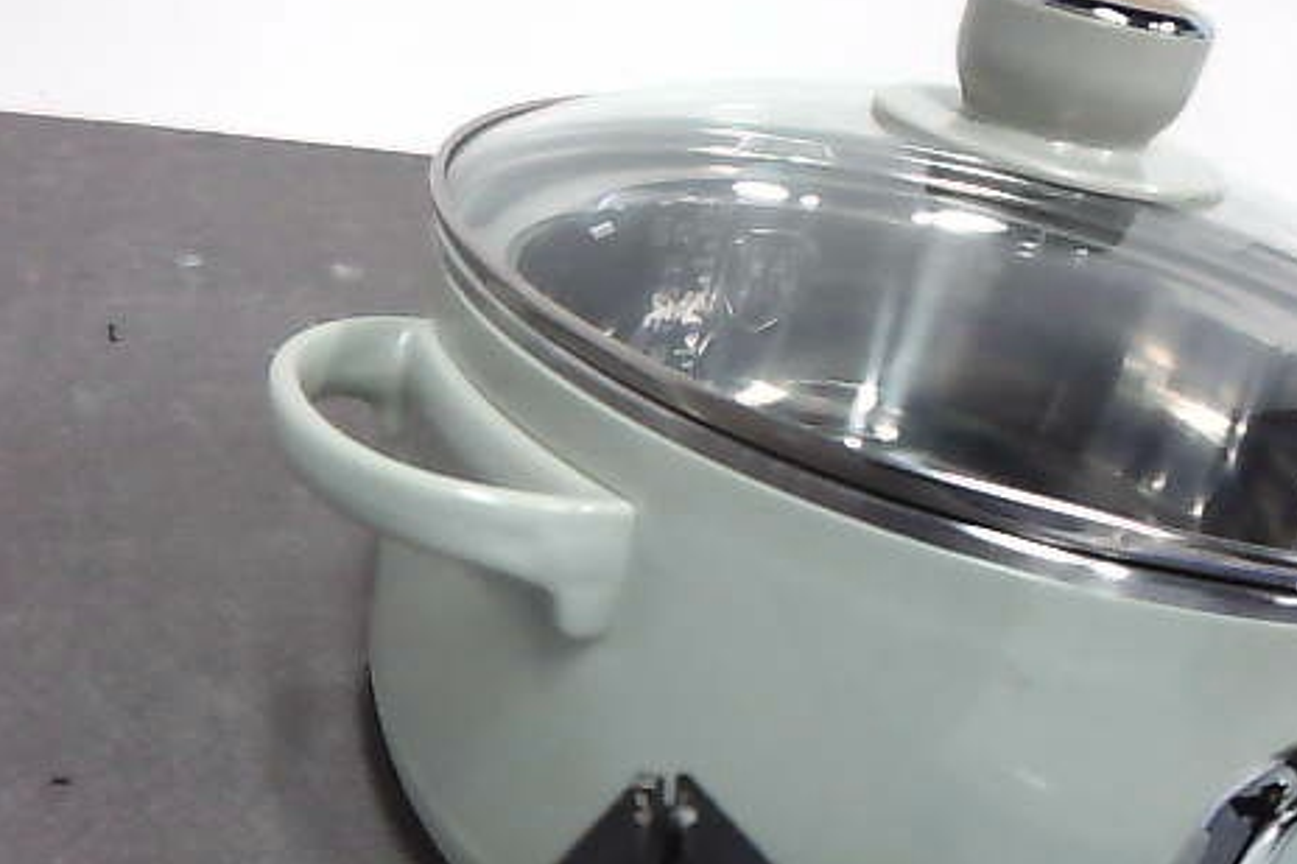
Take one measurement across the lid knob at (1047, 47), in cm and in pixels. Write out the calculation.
True span ≈ 4.5 cm
Opposite edges: (961, 23), (1193, 88)
Span in pixels = √((1193 - 961)² + (88 - 23)²) = 241 px
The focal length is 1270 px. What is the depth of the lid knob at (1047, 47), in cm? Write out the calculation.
Depth = focal length · true span / span in pixels = 1270 · 4.5 / 241 = 23.7 cm
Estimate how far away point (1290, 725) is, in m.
0.189
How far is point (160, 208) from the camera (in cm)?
58.7
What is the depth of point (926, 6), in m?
0.780
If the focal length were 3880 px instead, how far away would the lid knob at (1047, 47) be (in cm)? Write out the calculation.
Depth = focal length · true span / span in pixels = 3880 · 4.5 / 241 = 72.4 cm
